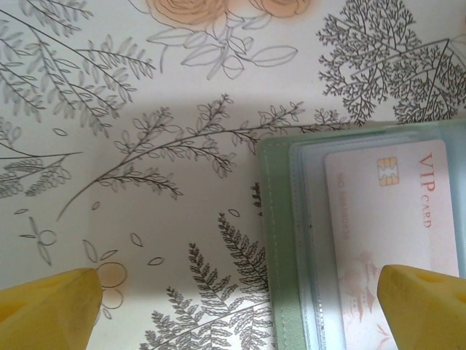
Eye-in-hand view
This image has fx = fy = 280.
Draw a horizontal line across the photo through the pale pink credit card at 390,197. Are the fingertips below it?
yes

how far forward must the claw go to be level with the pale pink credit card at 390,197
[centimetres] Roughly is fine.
3 centimetres

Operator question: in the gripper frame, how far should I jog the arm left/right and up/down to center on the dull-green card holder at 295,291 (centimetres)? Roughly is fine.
right 2 centimetres, down 2 centimetres

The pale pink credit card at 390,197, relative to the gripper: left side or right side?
right

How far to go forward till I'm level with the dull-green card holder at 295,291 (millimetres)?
14 millimetres

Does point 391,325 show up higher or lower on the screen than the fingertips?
lower

